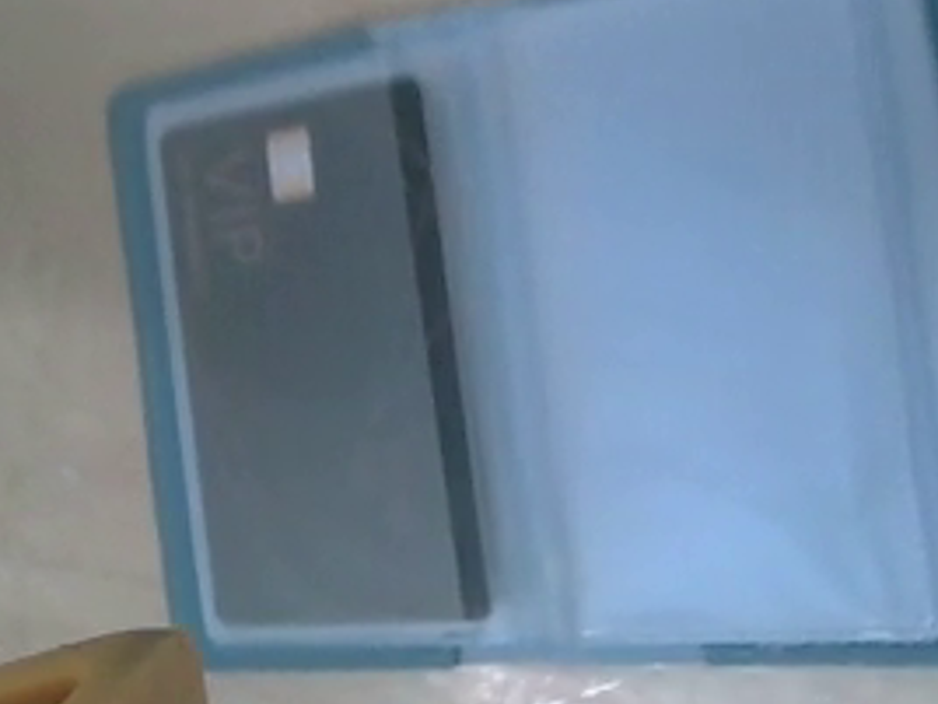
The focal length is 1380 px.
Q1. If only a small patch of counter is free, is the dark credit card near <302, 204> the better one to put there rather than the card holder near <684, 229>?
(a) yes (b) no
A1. a

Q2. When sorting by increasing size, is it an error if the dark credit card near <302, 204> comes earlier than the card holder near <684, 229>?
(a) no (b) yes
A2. a

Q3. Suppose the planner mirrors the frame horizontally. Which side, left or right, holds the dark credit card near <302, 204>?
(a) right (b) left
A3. a

